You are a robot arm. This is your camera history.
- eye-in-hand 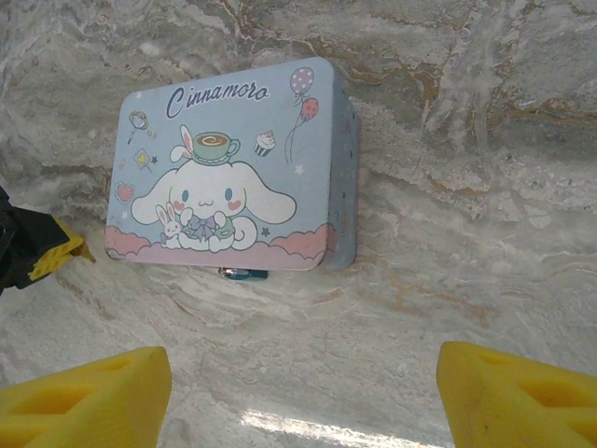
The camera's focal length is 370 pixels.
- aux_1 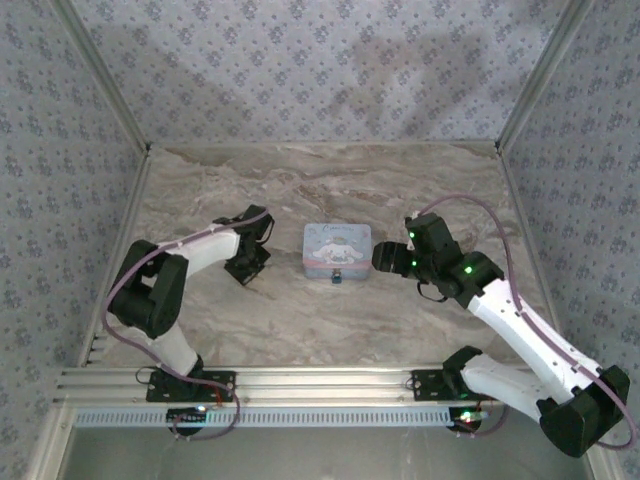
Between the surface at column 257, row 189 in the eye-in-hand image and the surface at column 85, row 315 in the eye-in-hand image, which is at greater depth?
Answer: surface at column 85, row 315 in the eye-in-hand image
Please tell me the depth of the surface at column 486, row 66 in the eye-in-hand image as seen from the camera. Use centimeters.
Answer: 25.1
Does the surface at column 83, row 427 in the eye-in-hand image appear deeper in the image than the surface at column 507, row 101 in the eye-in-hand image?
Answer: no
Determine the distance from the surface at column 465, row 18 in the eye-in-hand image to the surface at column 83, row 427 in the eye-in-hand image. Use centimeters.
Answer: 31.4
